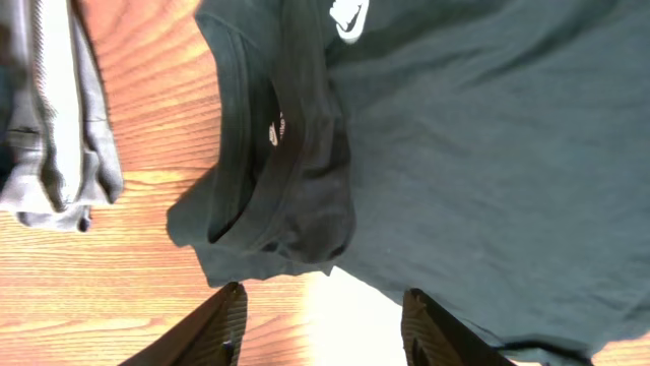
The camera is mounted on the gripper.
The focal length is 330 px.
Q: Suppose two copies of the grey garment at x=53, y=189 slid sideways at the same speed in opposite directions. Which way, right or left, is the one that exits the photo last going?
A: Right
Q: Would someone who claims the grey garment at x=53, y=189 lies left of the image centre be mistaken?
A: No
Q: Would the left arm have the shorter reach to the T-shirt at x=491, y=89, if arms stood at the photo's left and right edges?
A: No
